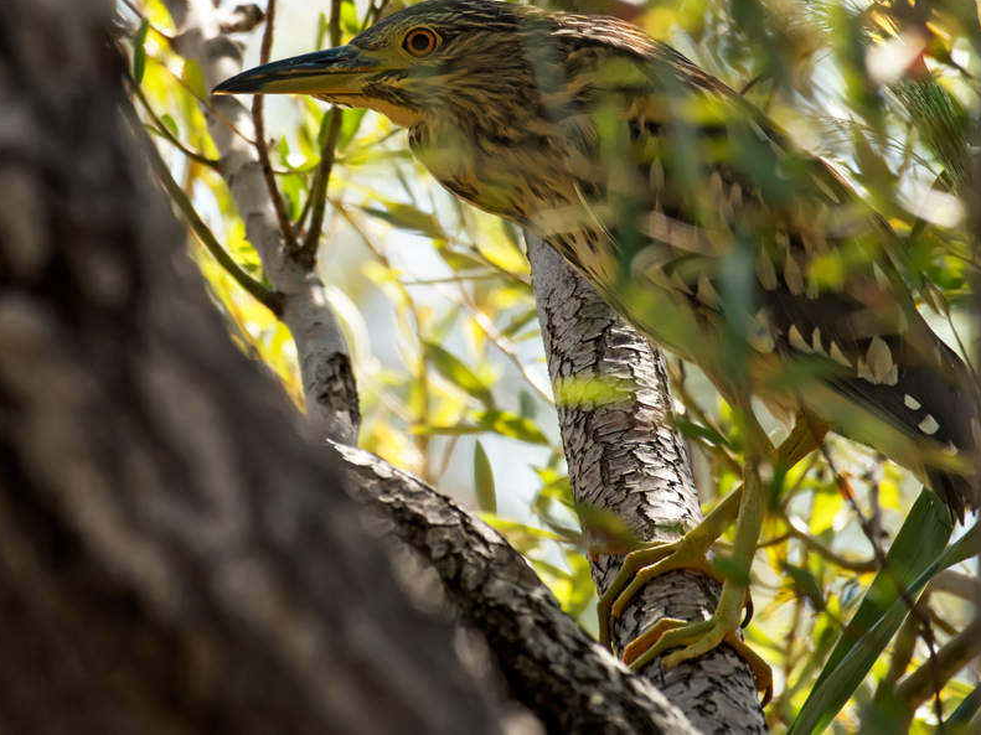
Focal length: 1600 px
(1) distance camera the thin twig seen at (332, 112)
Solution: 828 mm
